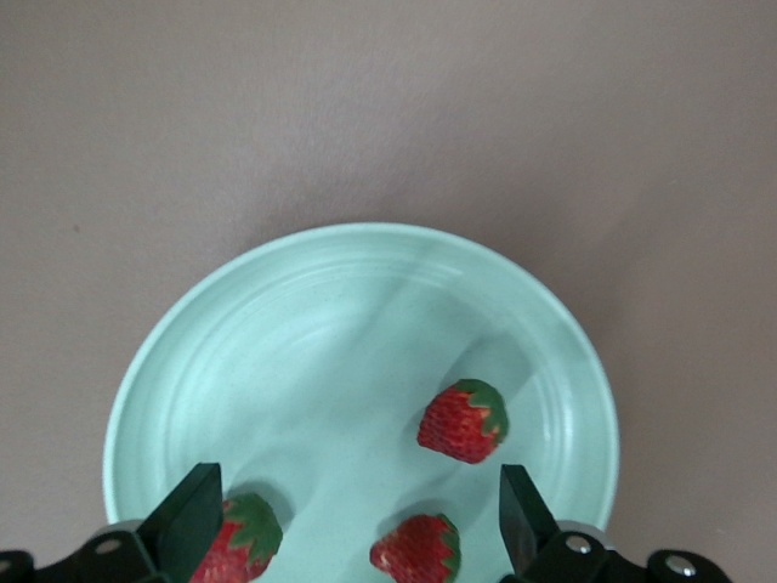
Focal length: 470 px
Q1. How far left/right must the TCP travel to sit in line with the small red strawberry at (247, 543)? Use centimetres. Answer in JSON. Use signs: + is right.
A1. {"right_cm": -4.6}

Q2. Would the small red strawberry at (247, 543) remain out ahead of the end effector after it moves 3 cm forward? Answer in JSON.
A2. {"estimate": false}

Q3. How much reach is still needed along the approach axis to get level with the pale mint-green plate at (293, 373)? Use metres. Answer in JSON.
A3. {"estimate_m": 0.032}

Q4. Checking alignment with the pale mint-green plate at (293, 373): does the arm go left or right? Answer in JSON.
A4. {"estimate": "left"}

